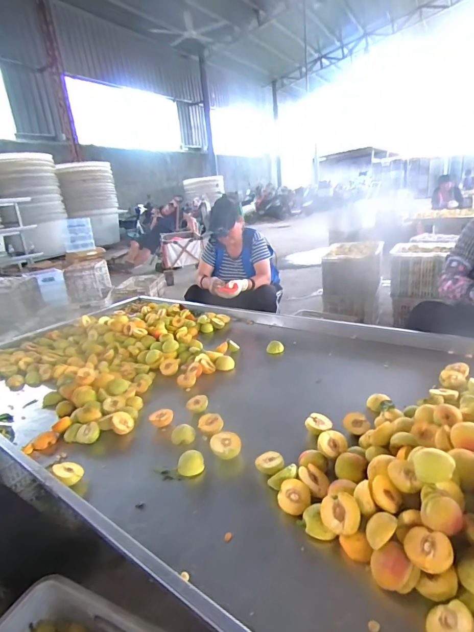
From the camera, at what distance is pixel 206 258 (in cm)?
240.1

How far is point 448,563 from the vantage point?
502 mm

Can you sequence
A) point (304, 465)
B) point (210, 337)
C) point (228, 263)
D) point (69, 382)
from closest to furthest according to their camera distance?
point (304, 465), point (69, 382), point (210, 337), point (228, 263)

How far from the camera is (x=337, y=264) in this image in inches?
99.04

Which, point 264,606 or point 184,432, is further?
point 184,432

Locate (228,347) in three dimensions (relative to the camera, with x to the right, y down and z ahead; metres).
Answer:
(-0.036, 0.128, 1.429)

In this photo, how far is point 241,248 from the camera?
2.279 meters

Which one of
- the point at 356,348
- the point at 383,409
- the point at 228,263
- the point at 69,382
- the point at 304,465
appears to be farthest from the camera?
the point at 228,263

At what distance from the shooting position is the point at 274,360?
1.370m

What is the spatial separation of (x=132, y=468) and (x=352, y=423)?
0.558 metres

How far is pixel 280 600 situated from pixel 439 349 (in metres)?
1.038

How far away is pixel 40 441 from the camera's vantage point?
3.119ft

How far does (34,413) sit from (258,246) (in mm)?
1503

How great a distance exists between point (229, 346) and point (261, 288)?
2.538 ft

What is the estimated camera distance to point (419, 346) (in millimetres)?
1331

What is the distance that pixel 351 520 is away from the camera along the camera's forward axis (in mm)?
592

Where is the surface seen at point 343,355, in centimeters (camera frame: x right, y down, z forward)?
(41.4, 15.4, 138.4)

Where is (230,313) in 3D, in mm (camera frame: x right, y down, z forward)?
(-36, -15, 1845)

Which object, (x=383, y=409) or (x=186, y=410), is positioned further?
(x=186, y=410)

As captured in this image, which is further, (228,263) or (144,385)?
(228,263)

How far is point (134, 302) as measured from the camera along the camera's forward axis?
2297mm

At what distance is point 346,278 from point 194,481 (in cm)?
198.9

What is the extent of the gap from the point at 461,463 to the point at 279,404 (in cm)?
60.5
